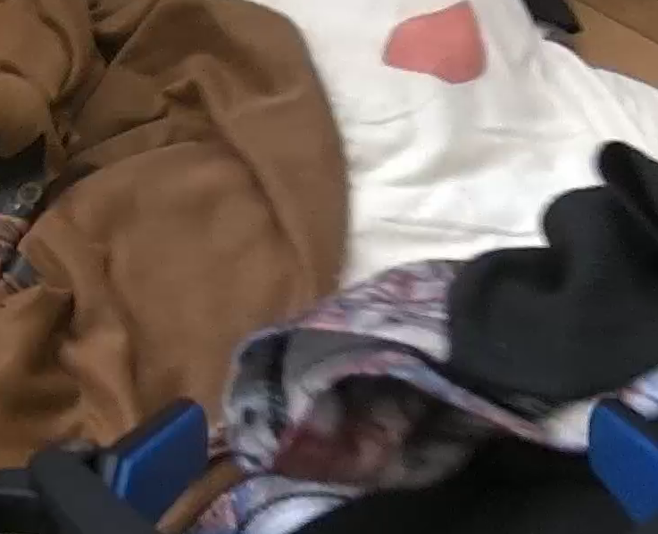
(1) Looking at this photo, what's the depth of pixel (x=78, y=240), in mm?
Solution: around 269mm
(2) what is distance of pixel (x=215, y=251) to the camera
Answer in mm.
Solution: around 290mm
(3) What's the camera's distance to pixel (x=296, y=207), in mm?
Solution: around 303mm
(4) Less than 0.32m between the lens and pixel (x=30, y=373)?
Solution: yes
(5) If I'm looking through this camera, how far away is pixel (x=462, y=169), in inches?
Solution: around 14.0in
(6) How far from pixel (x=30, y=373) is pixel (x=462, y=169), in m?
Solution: around 0.245m
